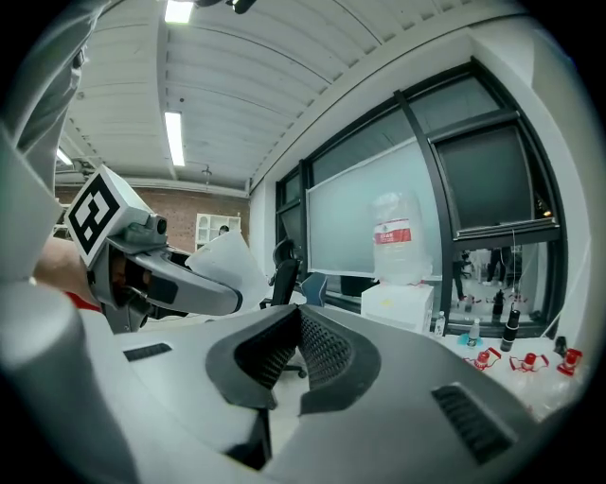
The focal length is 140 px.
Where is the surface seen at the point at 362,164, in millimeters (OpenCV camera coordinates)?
(681, -829, 1420)

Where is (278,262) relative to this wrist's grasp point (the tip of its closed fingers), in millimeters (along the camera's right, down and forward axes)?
(-119, 85, 691)

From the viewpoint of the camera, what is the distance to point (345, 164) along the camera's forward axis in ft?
5.581

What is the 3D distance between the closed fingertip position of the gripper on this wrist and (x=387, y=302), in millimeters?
612

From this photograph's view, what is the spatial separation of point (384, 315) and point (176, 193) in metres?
4.237

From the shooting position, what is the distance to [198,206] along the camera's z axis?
297.4 cm

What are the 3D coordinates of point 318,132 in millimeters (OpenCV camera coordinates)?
(240, -1447, 1694)

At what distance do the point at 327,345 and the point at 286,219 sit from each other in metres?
2.786

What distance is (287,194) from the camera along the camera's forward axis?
2.967m

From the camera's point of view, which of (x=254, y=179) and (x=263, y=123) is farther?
(x=254, y=179)

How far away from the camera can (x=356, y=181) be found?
1492 millimetres

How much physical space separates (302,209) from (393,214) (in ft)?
5.586

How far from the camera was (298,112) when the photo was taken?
62.39 inches

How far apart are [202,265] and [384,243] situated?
2.233 feet

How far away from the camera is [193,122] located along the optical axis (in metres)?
1.417

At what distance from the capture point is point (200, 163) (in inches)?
94.33

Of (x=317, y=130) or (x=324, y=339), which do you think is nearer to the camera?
(x=324, y=339)

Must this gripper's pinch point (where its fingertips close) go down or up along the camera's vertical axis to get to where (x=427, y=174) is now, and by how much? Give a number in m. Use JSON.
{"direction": "up", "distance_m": 0.569}

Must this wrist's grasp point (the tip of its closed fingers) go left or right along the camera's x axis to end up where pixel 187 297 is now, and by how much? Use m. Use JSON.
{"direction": "left", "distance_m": 0.084}

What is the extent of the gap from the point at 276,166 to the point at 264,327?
2898 millimetres

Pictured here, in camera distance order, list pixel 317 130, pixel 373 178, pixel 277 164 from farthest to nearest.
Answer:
pixel 277 164 → pixel 317 130 → pixel 373 178

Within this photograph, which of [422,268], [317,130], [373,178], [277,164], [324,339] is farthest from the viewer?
[277,164]

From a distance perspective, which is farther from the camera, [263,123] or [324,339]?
[263,123]

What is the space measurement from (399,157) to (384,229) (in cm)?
100.8

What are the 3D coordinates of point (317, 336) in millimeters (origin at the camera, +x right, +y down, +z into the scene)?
(10, 60, 76)

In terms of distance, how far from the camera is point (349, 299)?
5.505ft

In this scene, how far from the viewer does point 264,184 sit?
2978 mm
